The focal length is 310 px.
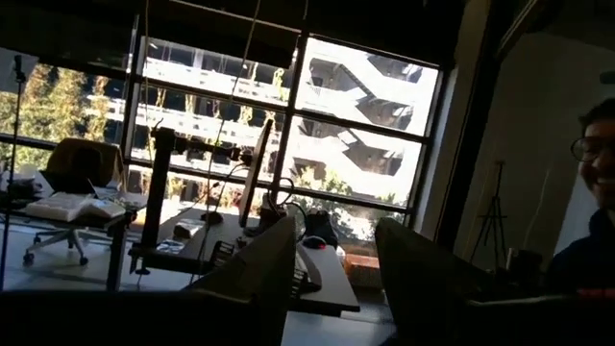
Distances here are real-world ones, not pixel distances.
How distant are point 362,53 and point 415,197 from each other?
1.735 metres

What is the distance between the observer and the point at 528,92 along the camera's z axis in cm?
306.5

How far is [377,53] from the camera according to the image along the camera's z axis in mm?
3361

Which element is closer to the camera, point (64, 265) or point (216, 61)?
point (64, 265)

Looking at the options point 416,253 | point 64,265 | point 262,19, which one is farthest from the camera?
point 262,19

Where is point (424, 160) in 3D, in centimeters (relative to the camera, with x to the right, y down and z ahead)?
(131.3, -17.6, 358.7)

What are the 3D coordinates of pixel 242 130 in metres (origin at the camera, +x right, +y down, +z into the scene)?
(-0.718, -0.487, 3.298)

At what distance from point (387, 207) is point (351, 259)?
0.733 meters

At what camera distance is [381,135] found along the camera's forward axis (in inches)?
138.26

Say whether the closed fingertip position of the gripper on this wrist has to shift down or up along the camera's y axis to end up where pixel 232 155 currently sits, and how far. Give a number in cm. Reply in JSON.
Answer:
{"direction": "up", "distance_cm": 10.2}

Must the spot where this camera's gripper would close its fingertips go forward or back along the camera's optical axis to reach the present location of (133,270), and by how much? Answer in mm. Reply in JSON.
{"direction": "forward", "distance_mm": 951}

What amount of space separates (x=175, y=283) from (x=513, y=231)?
329.9 centimetres

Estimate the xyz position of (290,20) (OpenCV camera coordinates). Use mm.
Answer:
(-200, -1574, 3134)

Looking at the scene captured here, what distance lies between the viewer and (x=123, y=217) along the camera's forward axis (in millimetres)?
1892

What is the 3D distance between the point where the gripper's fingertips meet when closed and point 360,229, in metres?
3.593

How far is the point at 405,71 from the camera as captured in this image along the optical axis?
11.275ft

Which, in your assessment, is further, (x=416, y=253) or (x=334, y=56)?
(x=334, y=56)

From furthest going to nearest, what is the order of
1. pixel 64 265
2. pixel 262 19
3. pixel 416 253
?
pixel 262 19
pixel 64 265
pixel 416 253

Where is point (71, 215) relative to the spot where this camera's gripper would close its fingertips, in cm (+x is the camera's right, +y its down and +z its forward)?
(-128.4, 19.2, 153.2)

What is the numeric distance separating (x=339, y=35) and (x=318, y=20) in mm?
259

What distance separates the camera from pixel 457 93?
325.3 centimetres

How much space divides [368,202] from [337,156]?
648 mm

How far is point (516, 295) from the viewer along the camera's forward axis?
0.188 ft

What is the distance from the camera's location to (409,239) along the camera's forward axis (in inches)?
3.28

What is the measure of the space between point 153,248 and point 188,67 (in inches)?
101.99

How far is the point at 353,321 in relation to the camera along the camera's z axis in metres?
2.759

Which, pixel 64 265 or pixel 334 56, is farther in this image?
pixel 334 56
